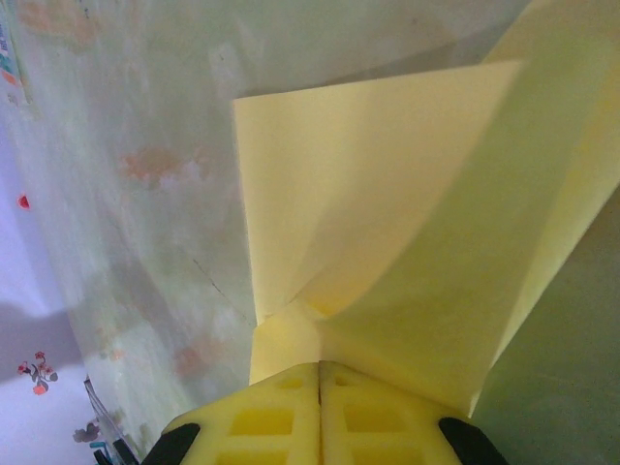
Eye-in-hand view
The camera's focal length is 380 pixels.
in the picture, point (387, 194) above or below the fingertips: above
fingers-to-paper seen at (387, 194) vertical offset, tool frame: 51mm up
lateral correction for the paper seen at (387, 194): 11mm to the right
